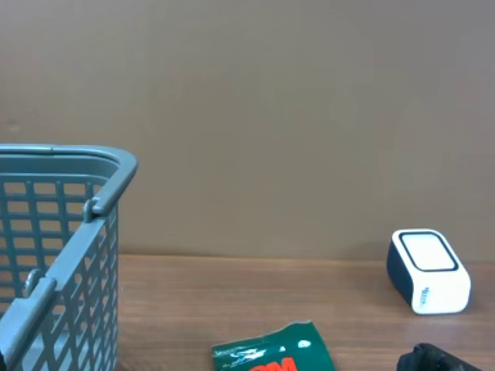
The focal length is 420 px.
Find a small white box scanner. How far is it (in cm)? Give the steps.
Location: (427, 270)
Endpoints: (400, 230), (451, 312)
Size in the image = √((451 − 400)² + (312 − 230)²) = 97 px
Actual size ≈ 14.3 cm
Distance = focal length × actual size ÷ size in the image = 420 × 14.3 ÷ 97 = 61.9 cm
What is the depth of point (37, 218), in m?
0.49
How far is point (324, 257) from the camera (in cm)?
78.1
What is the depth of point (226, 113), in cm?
68.0
